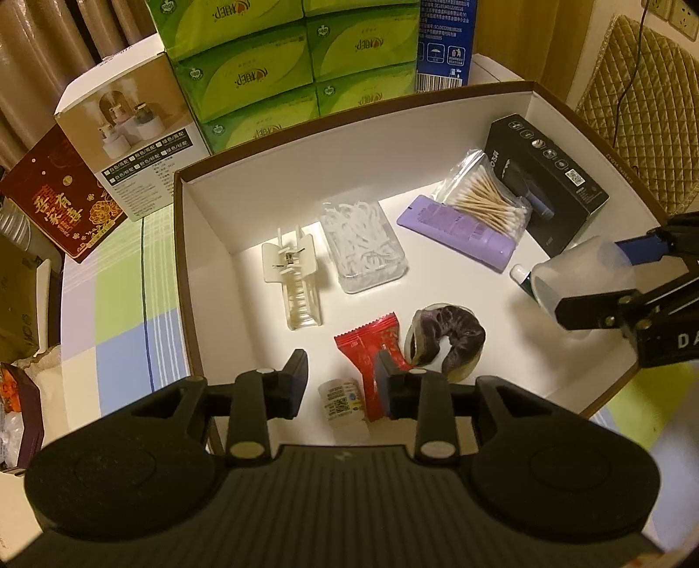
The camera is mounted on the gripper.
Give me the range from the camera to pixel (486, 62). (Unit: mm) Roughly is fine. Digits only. 475
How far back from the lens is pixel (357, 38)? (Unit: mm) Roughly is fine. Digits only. 277
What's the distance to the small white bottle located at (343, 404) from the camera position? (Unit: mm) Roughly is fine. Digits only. 211
